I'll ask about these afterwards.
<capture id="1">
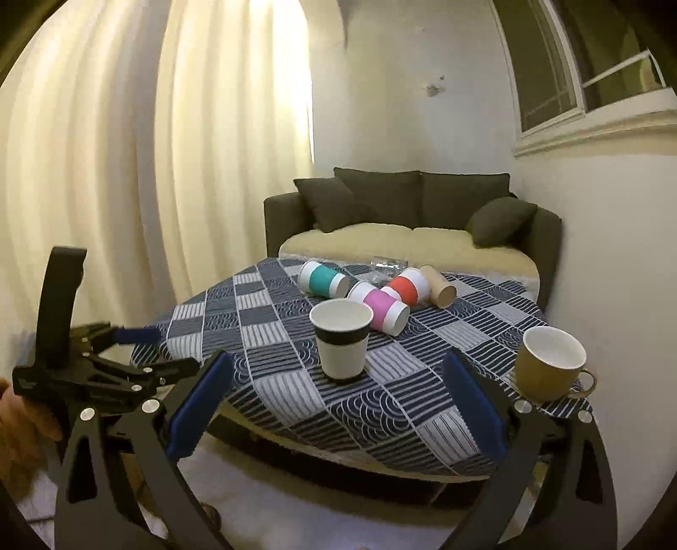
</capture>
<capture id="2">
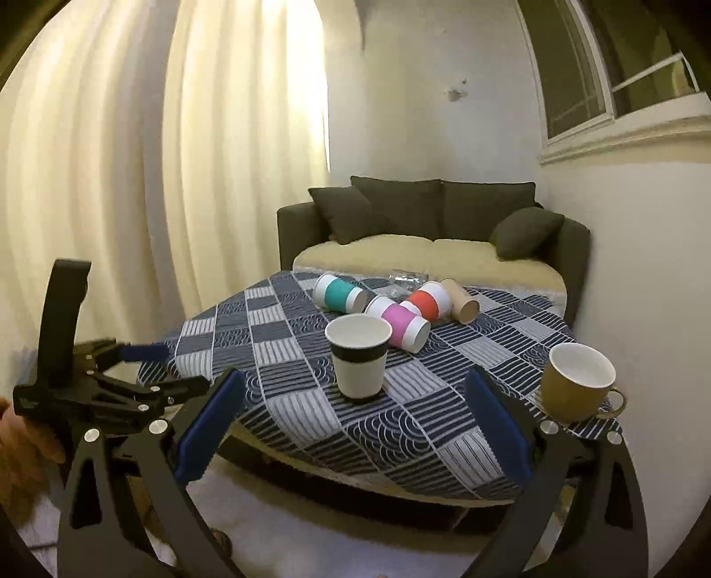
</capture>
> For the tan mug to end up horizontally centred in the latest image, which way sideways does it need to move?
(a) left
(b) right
a
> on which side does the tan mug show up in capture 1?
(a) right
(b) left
a
